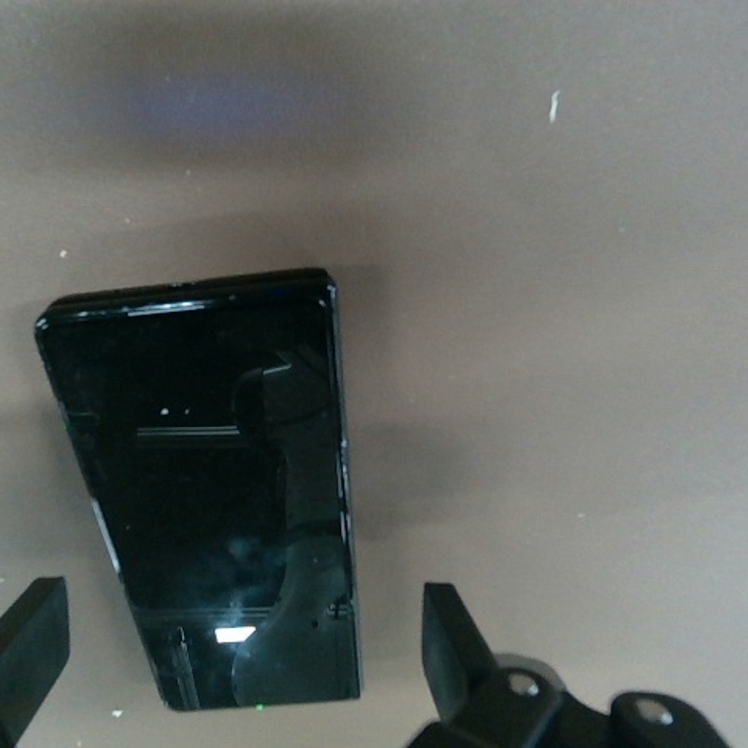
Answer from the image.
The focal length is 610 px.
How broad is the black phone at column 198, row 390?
7.1 cm
